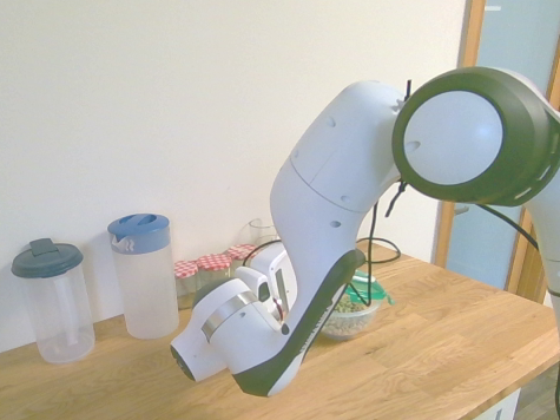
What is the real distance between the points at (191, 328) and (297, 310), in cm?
19.1
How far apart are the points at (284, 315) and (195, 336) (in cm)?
20.5
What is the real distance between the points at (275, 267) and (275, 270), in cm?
1.0
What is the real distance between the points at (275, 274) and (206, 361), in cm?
18.7
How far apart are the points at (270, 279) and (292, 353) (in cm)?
19.3
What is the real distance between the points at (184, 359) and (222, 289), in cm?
12.6
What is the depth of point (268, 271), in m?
0.76
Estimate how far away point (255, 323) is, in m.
0.64
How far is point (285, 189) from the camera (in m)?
0.50
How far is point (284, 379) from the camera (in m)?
0.62
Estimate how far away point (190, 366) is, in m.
0.70
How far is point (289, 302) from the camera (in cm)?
81.6
